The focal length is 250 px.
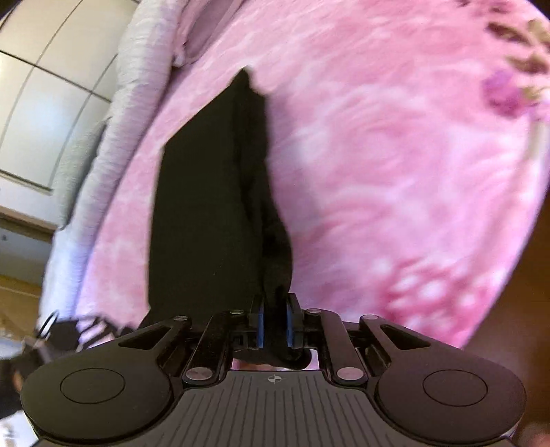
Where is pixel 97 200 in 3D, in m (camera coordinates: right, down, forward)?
(-0.558, -0.114, 0.689)

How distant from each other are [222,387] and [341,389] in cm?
2.8

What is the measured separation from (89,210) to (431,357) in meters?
0.912

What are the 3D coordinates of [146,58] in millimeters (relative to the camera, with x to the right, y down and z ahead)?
(-350, -511, 538)

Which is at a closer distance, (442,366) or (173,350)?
(442,366)

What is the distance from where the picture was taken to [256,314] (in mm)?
99

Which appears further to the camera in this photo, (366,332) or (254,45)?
(254,45)

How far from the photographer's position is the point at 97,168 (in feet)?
2.148

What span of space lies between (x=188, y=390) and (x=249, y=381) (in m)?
0.015

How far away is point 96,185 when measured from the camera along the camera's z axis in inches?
26.30

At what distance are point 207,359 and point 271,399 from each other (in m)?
0.023

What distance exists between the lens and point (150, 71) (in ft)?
1.851

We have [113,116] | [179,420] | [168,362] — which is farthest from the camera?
[113,116]

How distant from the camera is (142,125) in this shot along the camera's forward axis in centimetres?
64.8

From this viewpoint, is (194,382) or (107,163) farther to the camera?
(107,163)

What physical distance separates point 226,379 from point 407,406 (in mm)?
43

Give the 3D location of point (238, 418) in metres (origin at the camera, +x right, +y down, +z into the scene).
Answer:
(-0.006, 0.037, 0.041)

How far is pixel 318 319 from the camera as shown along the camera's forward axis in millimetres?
92

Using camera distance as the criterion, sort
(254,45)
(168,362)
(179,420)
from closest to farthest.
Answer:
(179,420), (168,362), (254,45)

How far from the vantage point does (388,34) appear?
0.604ft

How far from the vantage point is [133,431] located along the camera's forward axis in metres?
0.033

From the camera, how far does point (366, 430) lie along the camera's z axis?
0.117 ft

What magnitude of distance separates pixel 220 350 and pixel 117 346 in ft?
0.104
